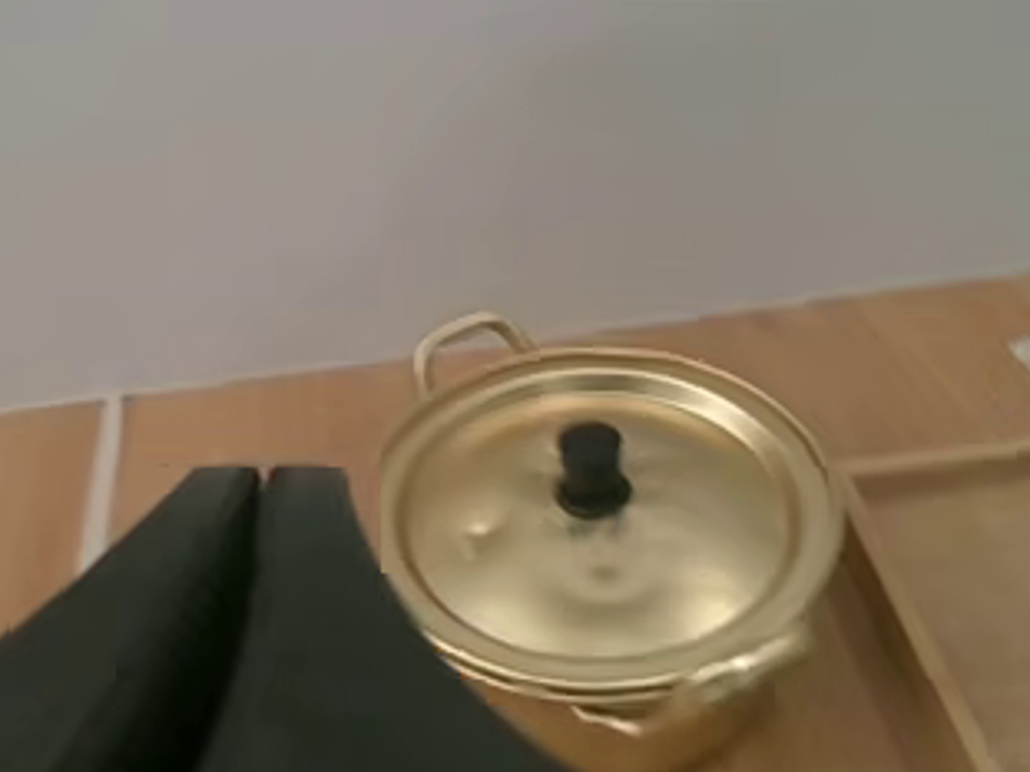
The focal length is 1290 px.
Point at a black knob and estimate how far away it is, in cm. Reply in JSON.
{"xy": [591, 448], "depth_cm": 44.3}
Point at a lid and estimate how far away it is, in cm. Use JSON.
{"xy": [614, 518], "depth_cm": 44.5}
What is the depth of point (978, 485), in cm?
52.6
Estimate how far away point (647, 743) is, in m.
0.418
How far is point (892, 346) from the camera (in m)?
0.630
